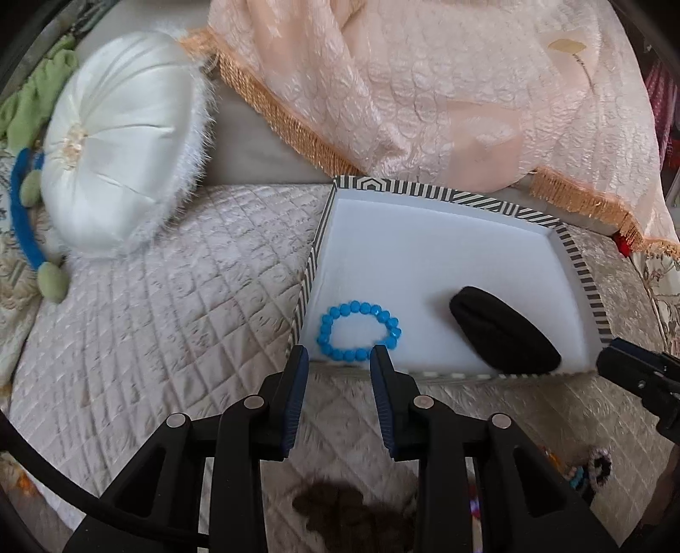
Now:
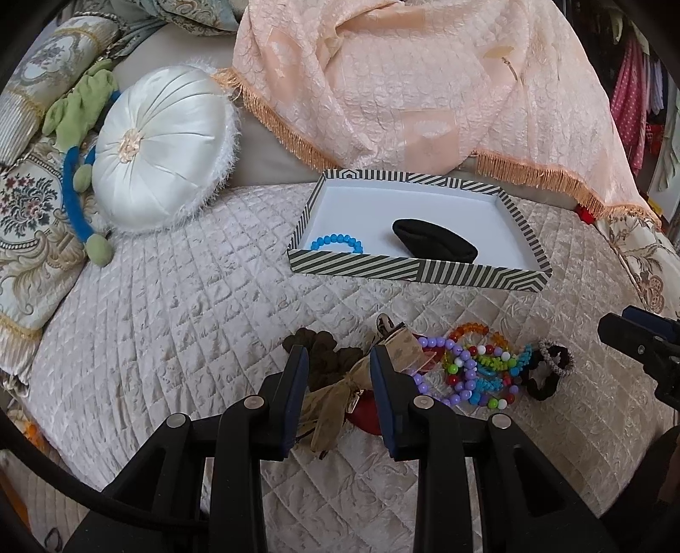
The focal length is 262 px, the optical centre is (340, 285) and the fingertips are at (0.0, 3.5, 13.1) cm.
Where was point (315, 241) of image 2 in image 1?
[326, 314]
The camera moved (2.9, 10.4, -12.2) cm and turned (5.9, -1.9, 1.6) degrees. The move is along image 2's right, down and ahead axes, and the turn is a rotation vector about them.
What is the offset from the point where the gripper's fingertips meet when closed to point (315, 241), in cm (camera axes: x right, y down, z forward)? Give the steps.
Match in image 1: (326, 314)
Lens distortion: small
Corrected for the turn = (326, 314) rotated by (-5.9, 1.9, -1.6) degrees = (336, 342)
Disparity in y = 342 - 241 = 101 px
Pixels from centre = 342 - 285 = 57 px
Depth = (focal length * move down - pixels from centre * move ahead) / disparity = (262 * 10.4 - 57 * (-12.2)) / 101 = (2724.8 - (-695.4)) / 101 = 3420.2 / 101 = 33.9 cm
Right of the camera = (x - centre x) * depth / focal length = (315 - 340) * 33.9 / 262 = -3.2 cm
Down from the camera = (y - centre y) * depth / focal length = (241 - 285) * 33.9 / 262 = -5.7 cm
From the fingertips = (right, down, depth) - fingertips = (-3.2, -5.7, 33.9) - (0.0, 3.5, 13.1) = (-3.2, -9.2, 20.8) cm
Between the fingers? no
